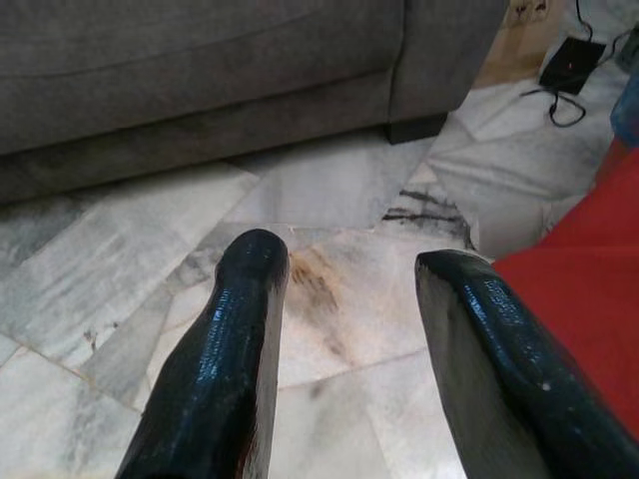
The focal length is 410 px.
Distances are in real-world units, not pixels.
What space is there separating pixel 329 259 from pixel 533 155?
1.755ft

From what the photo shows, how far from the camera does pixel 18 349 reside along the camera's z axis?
2.368 feet

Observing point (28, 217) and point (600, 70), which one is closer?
point (28, 217)

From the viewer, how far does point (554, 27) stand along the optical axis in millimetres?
993

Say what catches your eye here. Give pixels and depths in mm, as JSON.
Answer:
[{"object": "marble floor", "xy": [328, 199], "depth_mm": 871}]

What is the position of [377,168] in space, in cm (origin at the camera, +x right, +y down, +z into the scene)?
(12.3, -15.9, 91.8)

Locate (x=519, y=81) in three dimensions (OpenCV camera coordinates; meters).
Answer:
(0.527, -0.422, 1.085)

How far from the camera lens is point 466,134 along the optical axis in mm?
970

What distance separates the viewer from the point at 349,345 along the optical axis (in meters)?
0.682

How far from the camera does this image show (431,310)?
0.310 feet

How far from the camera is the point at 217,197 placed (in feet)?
2.942

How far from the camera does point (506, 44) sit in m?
0.986

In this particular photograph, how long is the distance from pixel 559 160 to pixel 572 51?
411mm

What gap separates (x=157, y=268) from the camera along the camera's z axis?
31.45 inches

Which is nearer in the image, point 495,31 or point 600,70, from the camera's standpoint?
point 495,31

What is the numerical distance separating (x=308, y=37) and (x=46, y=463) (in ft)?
2.551

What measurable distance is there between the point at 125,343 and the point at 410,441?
0.506 metres

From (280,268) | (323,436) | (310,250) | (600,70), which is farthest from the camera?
(600,70)
